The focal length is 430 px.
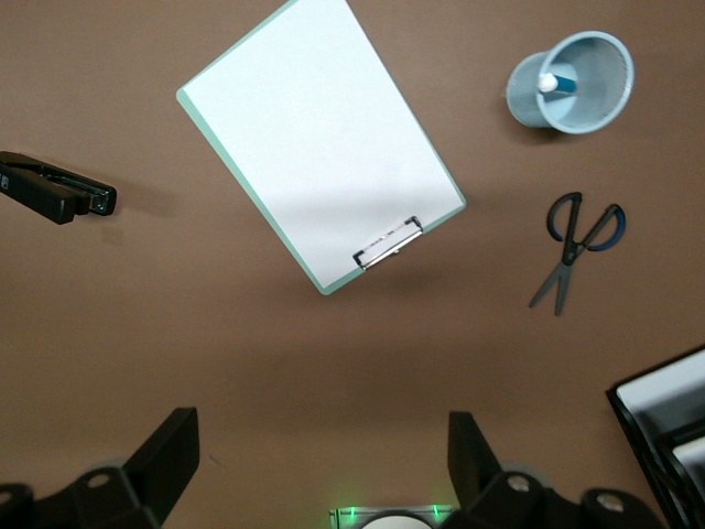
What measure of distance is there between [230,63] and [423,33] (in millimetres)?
223

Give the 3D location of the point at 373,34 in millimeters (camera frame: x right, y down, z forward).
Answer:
(21, -262, 479)

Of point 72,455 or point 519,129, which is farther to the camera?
point 72,455

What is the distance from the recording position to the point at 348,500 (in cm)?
67.6

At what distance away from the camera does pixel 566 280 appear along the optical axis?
55.7cm

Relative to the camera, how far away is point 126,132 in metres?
0.52

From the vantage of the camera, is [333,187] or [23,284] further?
[23,284]

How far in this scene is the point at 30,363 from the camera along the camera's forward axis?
61.8 centimetres

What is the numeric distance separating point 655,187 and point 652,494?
47.9 cm

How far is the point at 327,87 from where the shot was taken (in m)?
0.49

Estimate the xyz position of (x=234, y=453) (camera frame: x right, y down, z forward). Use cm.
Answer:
(-18.7, 28.9, 65.6)

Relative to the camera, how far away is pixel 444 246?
55.0 cm

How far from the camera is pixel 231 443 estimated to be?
0.65 meters

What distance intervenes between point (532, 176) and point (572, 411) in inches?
13.75

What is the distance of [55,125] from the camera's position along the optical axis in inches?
20.37

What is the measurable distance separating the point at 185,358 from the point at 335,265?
0.26 metres

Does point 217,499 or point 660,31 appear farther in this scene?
point 217,499

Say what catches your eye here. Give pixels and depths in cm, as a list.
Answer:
- blue marker (554,83): 38.0 cm
